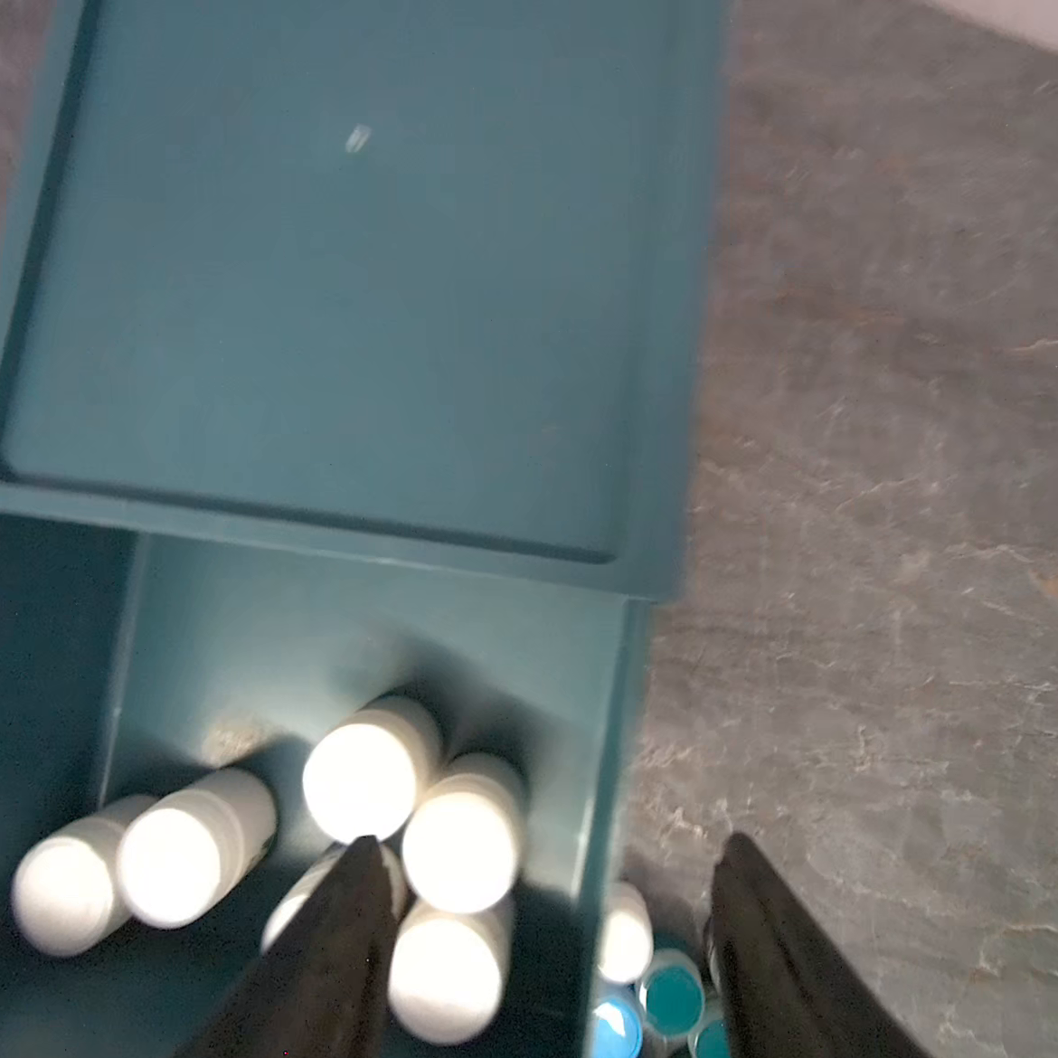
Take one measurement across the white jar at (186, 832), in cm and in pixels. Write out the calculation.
True span ≈ 3.3 cm
Opposite edges: (161, 799), (229, 890)
Span in the image = √((229 - 161)² + (890 - 799)²) = 114 px
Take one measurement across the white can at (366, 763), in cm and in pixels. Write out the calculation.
True span ≈ 3.2 cm
Opposite edges: (334, 730), (413, 810)
Span in the image = √((413 - 334)² + (810 - 730)²) = 112 px
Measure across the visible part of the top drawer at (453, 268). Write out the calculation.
True span ≈ 17.6 cm
Opposite edges: (10, 208), (700, 302)
Span in the image = √((700 - 10)² + (302 - 208)²) = 696 px
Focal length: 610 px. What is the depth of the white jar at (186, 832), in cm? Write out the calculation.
Distance = focal length × true span / span in the image = 610 × 3.3 / 114 = 17.7 cm
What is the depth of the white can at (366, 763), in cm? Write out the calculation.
Distance = focal length × true span / span in the image = 610 × 3.2 / 112 = 17.4 cm
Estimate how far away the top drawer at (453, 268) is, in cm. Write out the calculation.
Distance = focal length × true span / span in the image = 610 × 17.6 / 696 = 15.4 cm
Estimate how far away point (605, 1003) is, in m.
0.303
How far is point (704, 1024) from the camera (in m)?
0.304
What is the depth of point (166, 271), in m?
0.154
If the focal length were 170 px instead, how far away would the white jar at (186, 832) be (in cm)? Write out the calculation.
Distance = focal length × true span / span in the image = 170 × 3.3 / 114 = 4.9 cm
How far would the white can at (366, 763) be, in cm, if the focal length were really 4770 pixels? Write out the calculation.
Distance = focal length × true span / span in the image = 4770 × 3.2 / 112 = 136.3 cm
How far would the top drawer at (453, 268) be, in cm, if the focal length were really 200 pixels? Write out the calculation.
Distance = focal length × true span / span in the image = 200 × 17.6 / 696 = 5.1 cm
